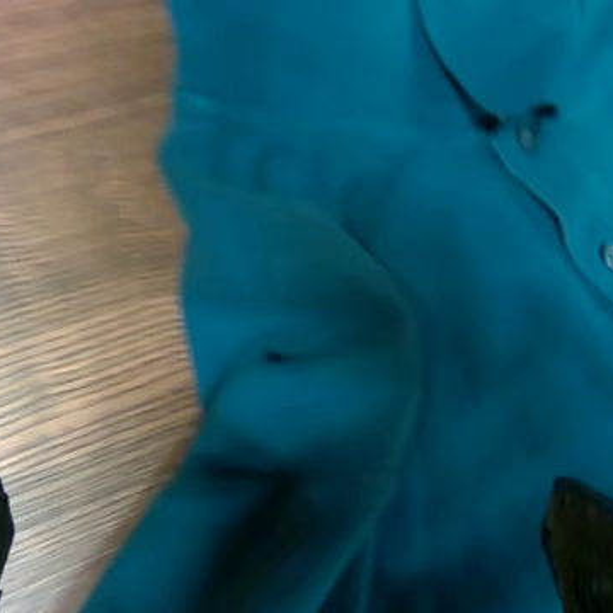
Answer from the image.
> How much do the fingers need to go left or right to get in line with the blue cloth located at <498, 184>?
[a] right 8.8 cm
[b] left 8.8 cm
a
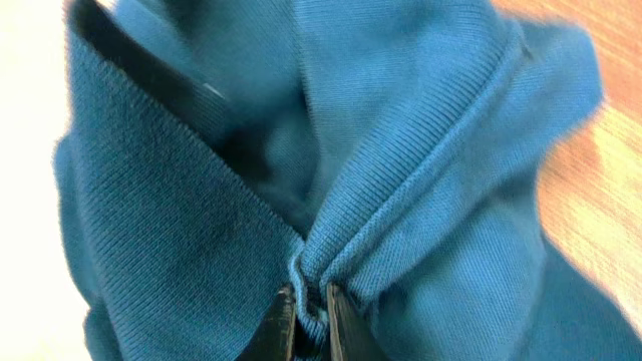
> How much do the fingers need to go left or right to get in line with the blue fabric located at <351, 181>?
Right 1.0 cm.
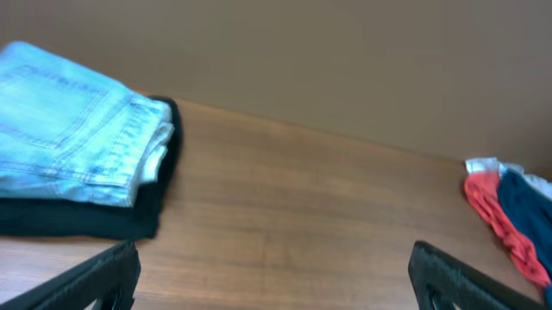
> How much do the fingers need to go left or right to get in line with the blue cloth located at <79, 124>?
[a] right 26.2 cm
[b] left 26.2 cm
b
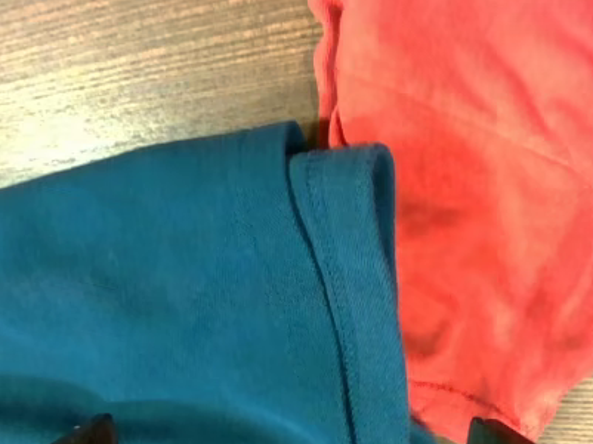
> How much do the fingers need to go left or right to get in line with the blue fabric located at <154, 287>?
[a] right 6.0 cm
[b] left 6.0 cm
b
